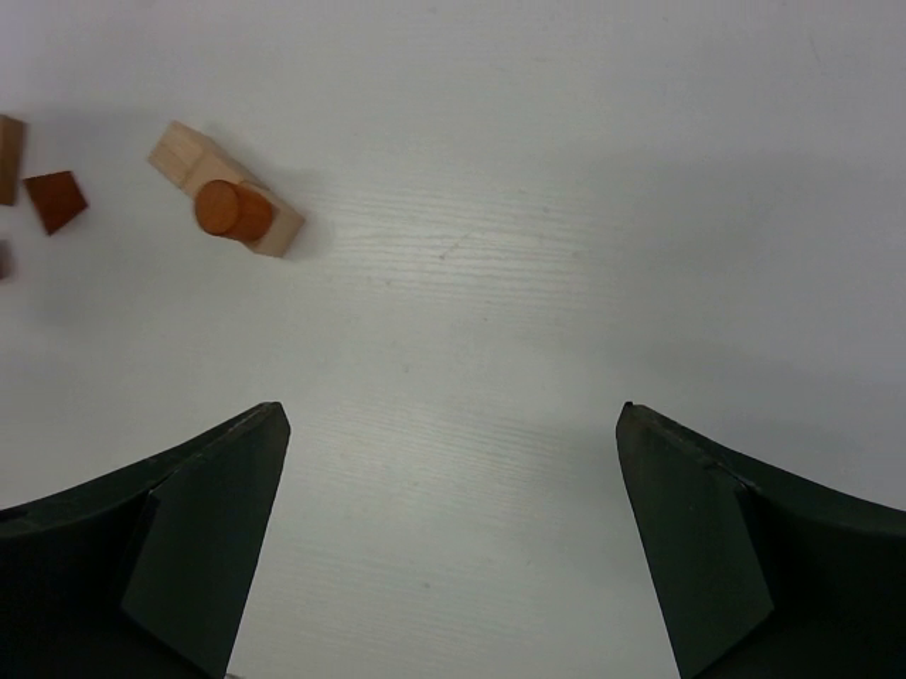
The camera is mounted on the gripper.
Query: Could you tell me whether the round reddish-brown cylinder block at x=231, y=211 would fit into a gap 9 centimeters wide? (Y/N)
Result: Y.
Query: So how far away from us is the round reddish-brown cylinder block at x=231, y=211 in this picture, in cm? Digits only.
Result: 28
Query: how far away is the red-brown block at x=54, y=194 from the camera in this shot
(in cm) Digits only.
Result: 37
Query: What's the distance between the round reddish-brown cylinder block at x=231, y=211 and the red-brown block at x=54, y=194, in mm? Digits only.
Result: 175
